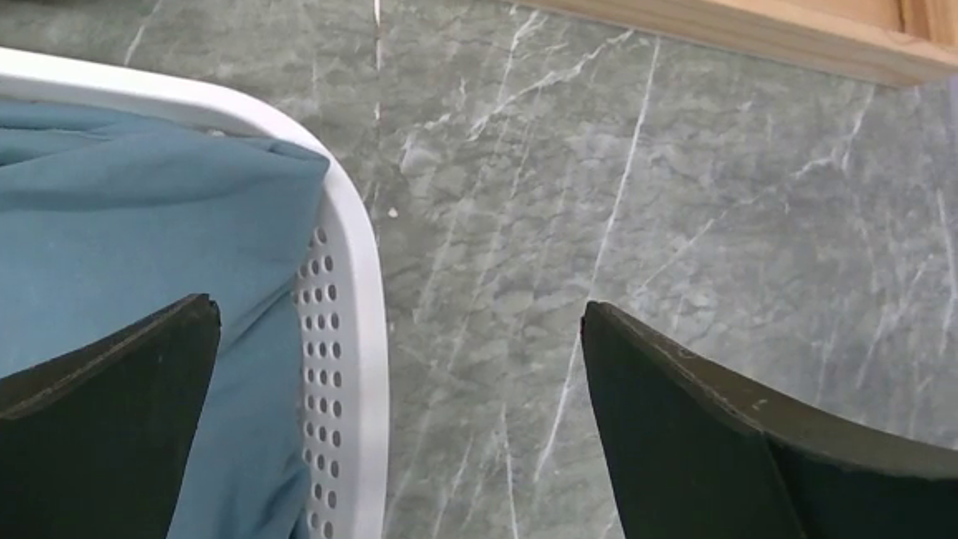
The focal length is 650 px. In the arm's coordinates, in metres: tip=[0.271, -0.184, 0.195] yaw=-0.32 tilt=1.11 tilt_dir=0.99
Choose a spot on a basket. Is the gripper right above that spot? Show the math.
Basket: pixel (337, 286)
Going straight down, the gripper lands at: (260, 326)
Error right in the image ≈ 0.022 m
Error up in the image ≈ 0.016 m
Image right, in the arm's axes = (cos(yaw), sin(yaw)) = (cos(-0.32), sin(-0.32)) = (0.949, -0.315)
Image up, in the arm's axes = (-sin(yaw), cos(yaw)) = (0.315, 0.949)
Move = error right × image right + error up × image up = 0.022 × (0.949, -0.315) + 0.016 × (0.315, 0.949) = (0.026, 0.008) m
Goal = tip + move = (0.271, -0.184) + (0.026, 0.008) = (0.297, -0.176) m
Distance to move = √(0.026² + 0.008²) = 0.027 m
Lined up (within 0.02 m)? 0.027 ≥ 0.02, so no
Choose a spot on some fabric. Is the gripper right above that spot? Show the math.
Fabric: pixel (57, 223)
Going straight down, the gripper lands at: (260, 326)
Error right in the image ≈ -0.078 m
Error up in the image ≈ 0.034 m
Image right, in the arm's axes = (cos(yaw), sin(yaw)) = (cos(-0.32), sin(-0.32)) = (0.949, -0.315)
Image up, in the arm's axes = (-sin(yaw), cos(yaw)) = (0.315, 0.949)
Move = error right × image right + error up × image up = -0.078 × (0.949, -0.315) + 0.034 × (0.315, 0.949) = (-0.063, 0.057) m
Goal = tip + move = (0.271, -0.184) + (-0.063, 0.057) = (0.208, -0.127) m
Distance to move = √((-0.063)² + 0.057²) = 0.085 m
Lined up (within 0.02 m)? 0.085 ≥ 0.02, so no
